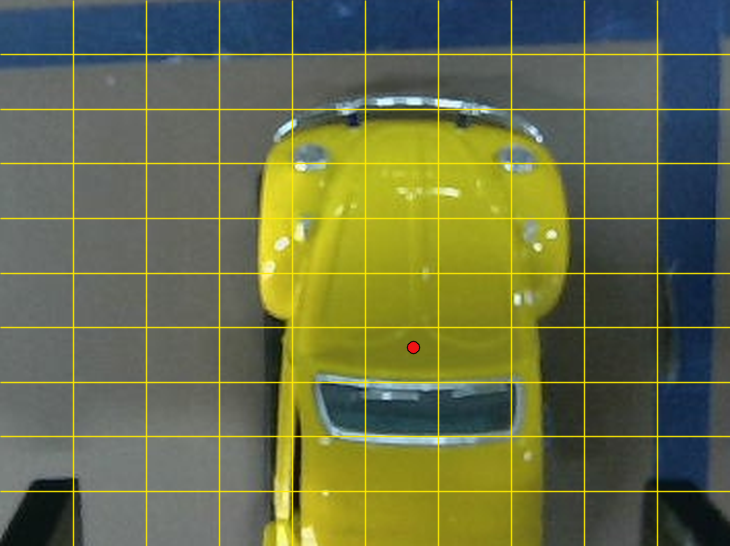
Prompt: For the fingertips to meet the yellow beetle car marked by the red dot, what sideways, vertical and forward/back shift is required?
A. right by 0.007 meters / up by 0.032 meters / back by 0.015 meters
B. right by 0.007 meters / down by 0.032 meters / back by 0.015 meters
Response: A

